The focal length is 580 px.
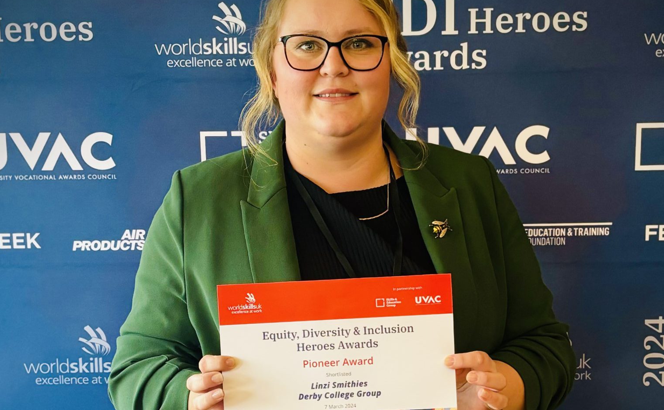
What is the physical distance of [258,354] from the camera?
107 cm

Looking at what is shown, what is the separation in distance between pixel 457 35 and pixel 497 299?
0.98m

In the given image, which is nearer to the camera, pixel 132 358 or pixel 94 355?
pixel 132 358

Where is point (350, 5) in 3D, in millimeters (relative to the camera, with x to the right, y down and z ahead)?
(38, -397, 1161)

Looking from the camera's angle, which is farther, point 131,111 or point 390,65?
point 131,111

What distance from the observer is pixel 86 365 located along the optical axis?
6.64 ft

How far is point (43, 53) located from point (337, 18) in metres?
1.24

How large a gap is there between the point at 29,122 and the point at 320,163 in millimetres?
1221

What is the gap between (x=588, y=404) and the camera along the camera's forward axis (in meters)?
1.99

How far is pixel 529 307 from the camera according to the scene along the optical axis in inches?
51.9

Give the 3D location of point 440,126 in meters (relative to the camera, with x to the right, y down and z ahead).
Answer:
(0.36, -0.26, 1.93)

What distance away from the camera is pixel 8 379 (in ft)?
6.64

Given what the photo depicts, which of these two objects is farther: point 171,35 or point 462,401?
point 171,35

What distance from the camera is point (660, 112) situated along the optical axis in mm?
1869

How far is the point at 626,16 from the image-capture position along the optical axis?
1.85 m

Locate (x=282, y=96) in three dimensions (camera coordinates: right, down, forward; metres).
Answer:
(-0.10, -0.22, 1.20)

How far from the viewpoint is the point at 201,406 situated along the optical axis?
107cm

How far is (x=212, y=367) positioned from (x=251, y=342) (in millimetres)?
82

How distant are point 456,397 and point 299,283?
38 centimetres

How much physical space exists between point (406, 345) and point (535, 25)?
1253mm

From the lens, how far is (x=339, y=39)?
1154 millimetres
